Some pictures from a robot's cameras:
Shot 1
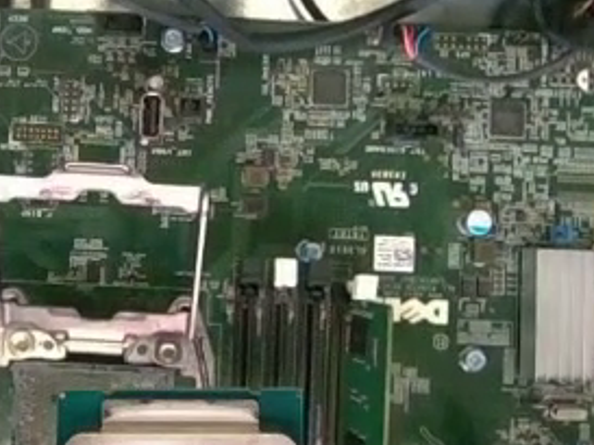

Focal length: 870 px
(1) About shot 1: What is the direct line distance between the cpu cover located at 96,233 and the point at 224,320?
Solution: 4.9 cm
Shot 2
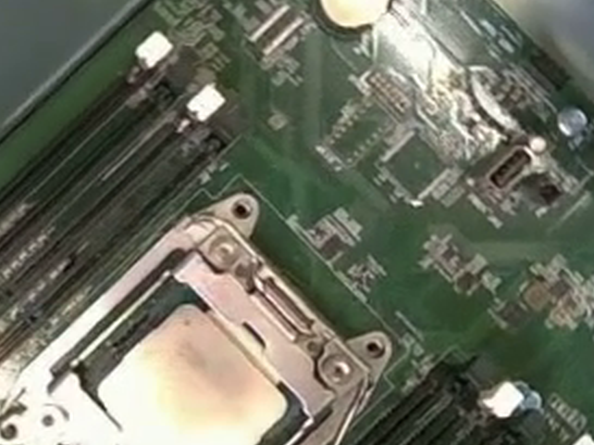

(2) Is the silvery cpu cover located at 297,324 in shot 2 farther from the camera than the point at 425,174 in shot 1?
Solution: No
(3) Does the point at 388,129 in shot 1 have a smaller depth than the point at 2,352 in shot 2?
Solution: No
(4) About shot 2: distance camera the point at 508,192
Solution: 26.6 cm
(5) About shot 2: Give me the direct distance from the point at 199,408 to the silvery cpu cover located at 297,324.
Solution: 3.6 cm
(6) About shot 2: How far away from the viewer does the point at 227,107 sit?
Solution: 24.8 cm
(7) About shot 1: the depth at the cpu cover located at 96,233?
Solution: 27.2 cm
